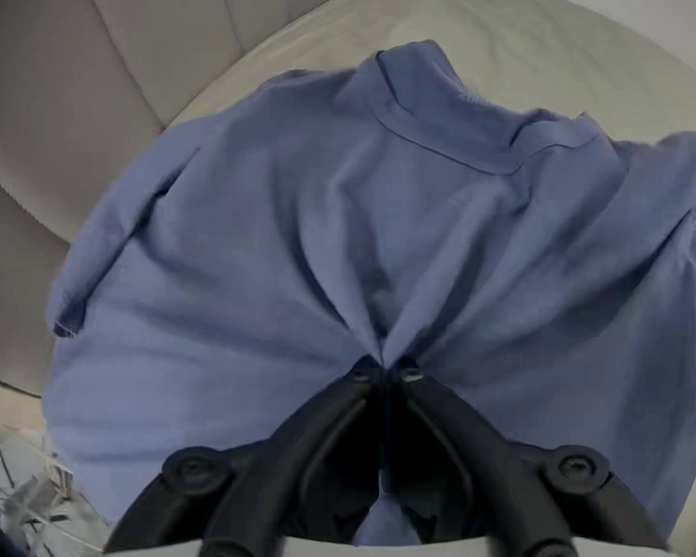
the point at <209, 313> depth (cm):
14
